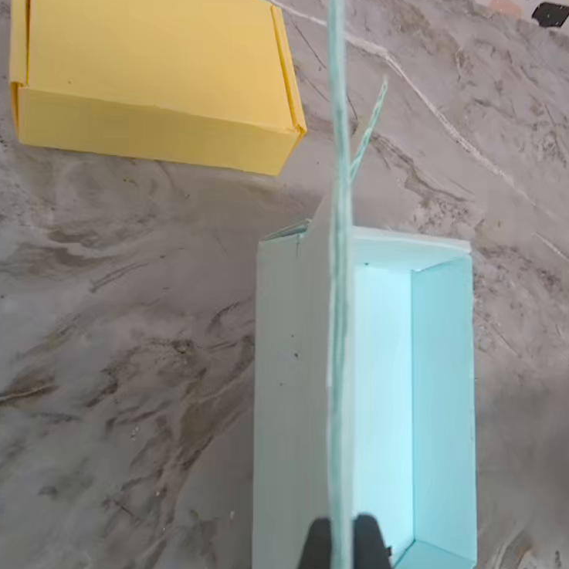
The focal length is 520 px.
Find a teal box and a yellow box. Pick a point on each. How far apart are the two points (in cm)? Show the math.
Teal box: pixel (410, 345), depth ≈ 28.1 cm
Yellow box: pixel (153, 69), depth ≈ 28.2 cm
Gap across the image ≈ 19.7 cm
Depth gap = 28.2 - 28.1 = 0.1 cm
Straight-line distance = sqrt(gap across the image^2 + depth gap^2) = sqrt(19.7^2 + 0.1^2) = 19.7 cm
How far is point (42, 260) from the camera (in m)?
0.257
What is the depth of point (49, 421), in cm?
23.1
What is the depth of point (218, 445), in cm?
26.0
